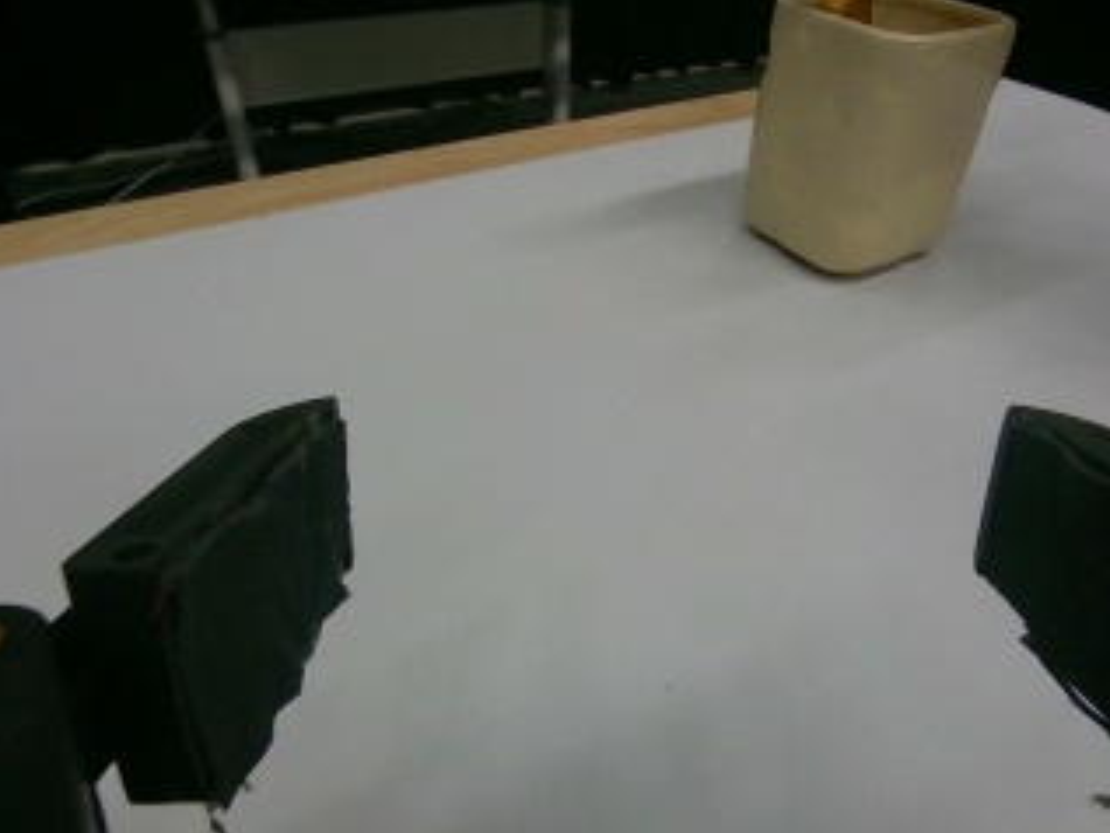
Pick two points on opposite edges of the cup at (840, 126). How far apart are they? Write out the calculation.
Physical span ≈ 10.0 cm
Edge pixels: (753, 110), (970, 152)
Apparent span = √((970 - 753)² + (152 - 110)²) = 221 px
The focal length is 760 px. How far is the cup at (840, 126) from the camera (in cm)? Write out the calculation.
Distance = focal length × physical span / apparent span = 760 × 10.0 / 221 = 34.4 cm
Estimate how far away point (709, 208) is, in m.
0.42
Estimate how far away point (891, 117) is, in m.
0.31
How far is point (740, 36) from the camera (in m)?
2.61
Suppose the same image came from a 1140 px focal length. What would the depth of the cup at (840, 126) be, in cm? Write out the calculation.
Distance = focal length × physical span / apparent span = 1140 × 10.0 / 221 = 51.6 cm
